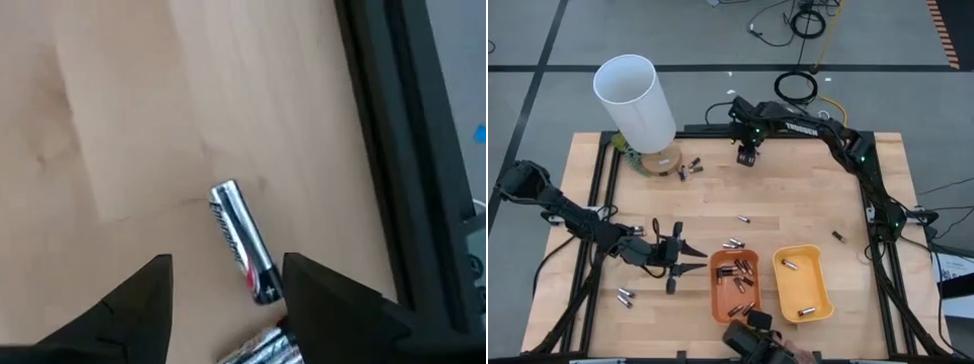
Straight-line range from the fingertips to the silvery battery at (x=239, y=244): 2.8 cm.
